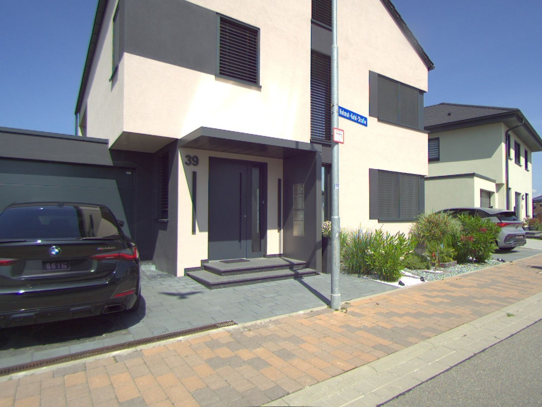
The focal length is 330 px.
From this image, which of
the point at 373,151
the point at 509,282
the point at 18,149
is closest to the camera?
the point at 509,282

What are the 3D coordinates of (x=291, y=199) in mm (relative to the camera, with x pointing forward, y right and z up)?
(7898, 480, 89)

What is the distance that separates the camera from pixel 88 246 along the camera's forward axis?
3603 millimetres

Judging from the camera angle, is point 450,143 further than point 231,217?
Yes

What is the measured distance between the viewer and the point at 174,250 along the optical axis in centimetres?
676

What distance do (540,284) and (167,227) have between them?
7.54 m

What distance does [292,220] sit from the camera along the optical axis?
325 inches

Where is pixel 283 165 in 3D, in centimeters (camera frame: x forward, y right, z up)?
(812, 31, 90)

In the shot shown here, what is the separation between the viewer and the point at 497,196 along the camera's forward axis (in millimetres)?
16858

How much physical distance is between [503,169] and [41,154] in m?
19.5

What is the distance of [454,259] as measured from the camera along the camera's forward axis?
9.09 m

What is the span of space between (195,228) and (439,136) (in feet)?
54.1

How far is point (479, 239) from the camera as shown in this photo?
28.3ft

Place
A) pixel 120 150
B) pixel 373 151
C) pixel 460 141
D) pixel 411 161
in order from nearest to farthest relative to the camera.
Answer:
pixel 120 150, pixel 373 151, pixel 411 161, pixel 460 141

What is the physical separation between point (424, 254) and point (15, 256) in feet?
28.2

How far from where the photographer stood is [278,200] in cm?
813

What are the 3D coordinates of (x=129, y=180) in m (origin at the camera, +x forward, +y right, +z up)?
(8.36, -3.47, 0.54)

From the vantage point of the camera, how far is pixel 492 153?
16663 millimetres

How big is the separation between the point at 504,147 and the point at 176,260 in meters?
17.7

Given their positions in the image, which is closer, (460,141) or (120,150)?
(120,150)

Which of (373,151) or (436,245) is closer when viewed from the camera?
(436,245)

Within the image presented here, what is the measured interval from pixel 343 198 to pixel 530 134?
18376mm

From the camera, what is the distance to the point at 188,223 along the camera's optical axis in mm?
6919
